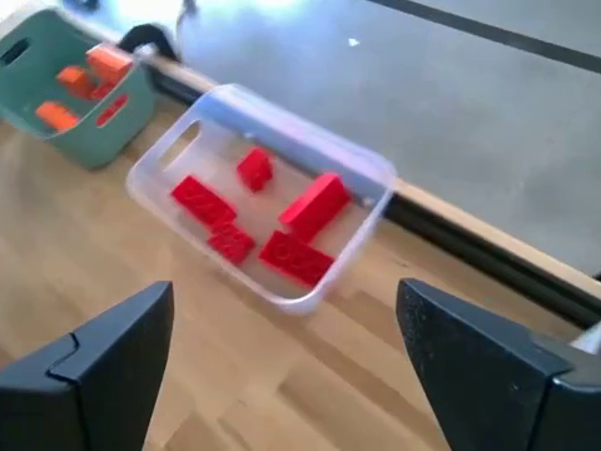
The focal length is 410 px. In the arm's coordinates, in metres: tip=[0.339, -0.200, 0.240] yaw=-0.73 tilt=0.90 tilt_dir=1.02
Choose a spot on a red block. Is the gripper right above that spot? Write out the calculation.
Red block: pixel (288, 256)
Spot straight below the gripper: (332, 402)
Offset right in the picture ≈ -0.025 m
Offset up in the picture ≈ 0.115 m
Picture right, in the arm's axes = (cos(yaw), sin(yaw)) = (cos(-0.73), sin(-0.73)) = (0.745, -0.667)
Picture up, in the arm's axes = (-sin(yaw), cos(yaw)) = (0.667, 0.745)
Move = offset right · picture right + offset up · picture up = -0.025 · (0.745, -0.667) + 0.115 · (0.667, 0.745) = (0.058, 0.102) m
Target = tip + move = (0.339, -0.200) + (0.058, 0.102) = (0.397, -0.098) m
Distance to move = √(0.058² + 0.102²) = 0.117 m
Lined up (within 0.02 m)? 0.117 ≥ 0.02, so no
